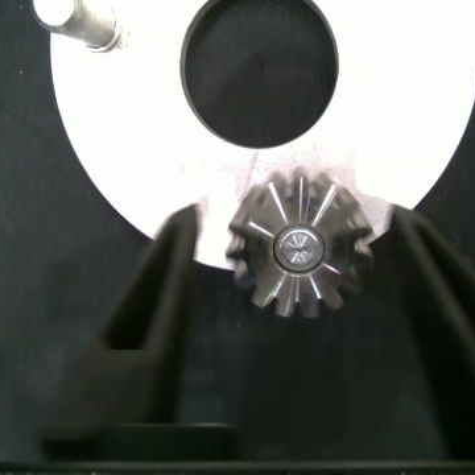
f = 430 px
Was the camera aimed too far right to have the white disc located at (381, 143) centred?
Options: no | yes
no
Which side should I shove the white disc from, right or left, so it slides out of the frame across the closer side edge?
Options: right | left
left
